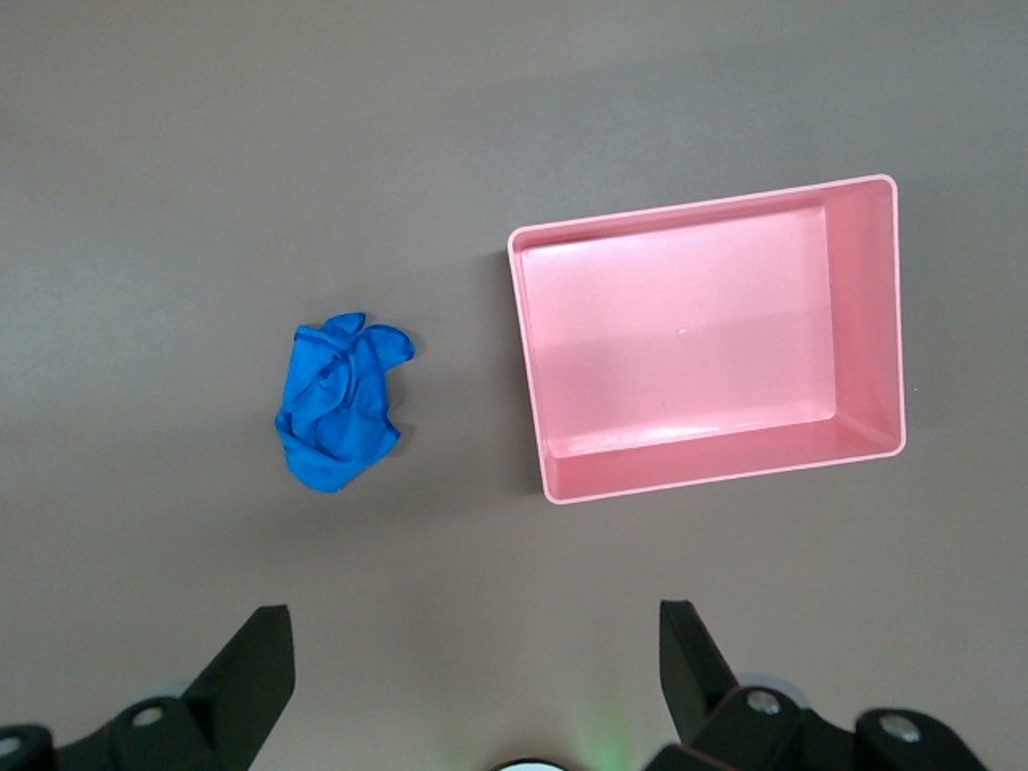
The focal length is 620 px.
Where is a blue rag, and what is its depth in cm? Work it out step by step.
Location: (333, 424)
Edges: (322, 490), (363, 313)
Apparent size = sqrt((363 - 322)**2 + (490 - 313)**2) = 182 px
Real size ~ 17.9 cm
Distance from the camera = focal length * real size / apparent size = 620 * 17.9 / 182 = 61.0 cm
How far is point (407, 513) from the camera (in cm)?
66.0
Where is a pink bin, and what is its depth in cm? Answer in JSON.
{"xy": [712, 341], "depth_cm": 61.9}
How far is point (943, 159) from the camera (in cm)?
59.1
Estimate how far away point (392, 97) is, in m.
0.581
